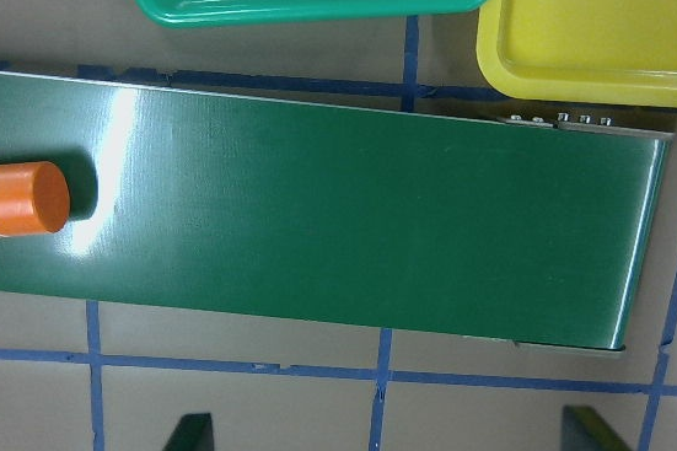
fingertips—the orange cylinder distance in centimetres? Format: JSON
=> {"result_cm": 28.8}
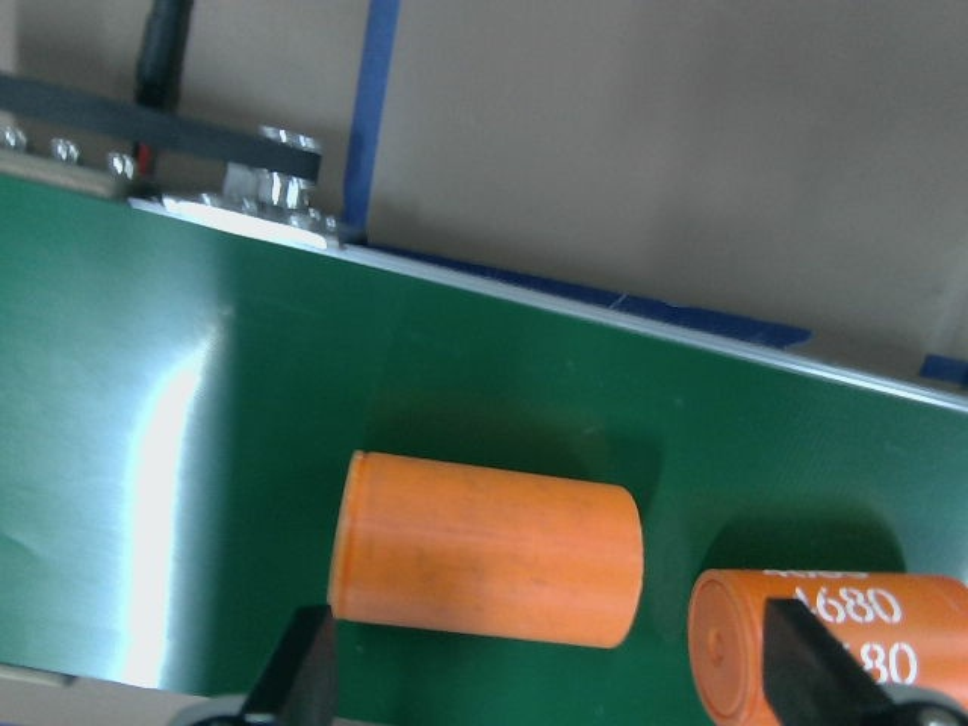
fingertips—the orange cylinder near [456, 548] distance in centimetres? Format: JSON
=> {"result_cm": 4.7}
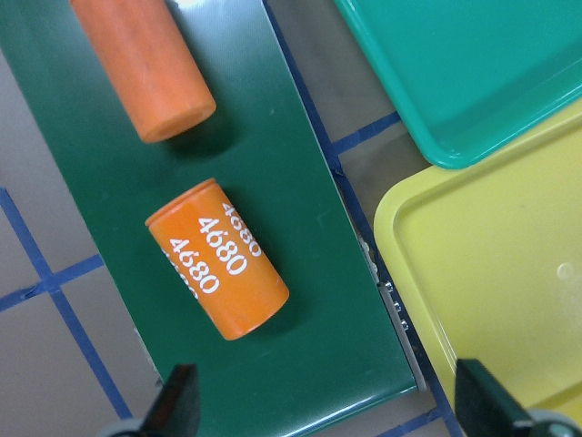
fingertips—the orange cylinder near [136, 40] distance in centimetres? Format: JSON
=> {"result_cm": 18.9}
